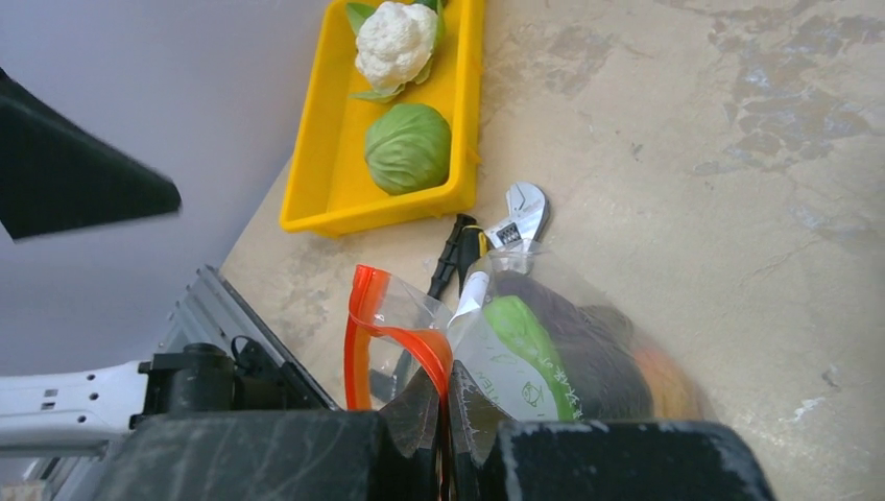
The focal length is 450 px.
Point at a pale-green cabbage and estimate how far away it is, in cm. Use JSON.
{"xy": [408, 147], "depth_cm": 44.7}
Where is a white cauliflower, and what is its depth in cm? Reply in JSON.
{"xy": [395, 44], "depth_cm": 53.1}
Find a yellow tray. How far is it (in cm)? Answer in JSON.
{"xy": [313, 157], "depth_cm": 58.8}
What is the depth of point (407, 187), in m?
0.46
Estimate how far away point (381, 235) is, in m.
0.54
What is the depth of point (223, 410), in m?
0.42
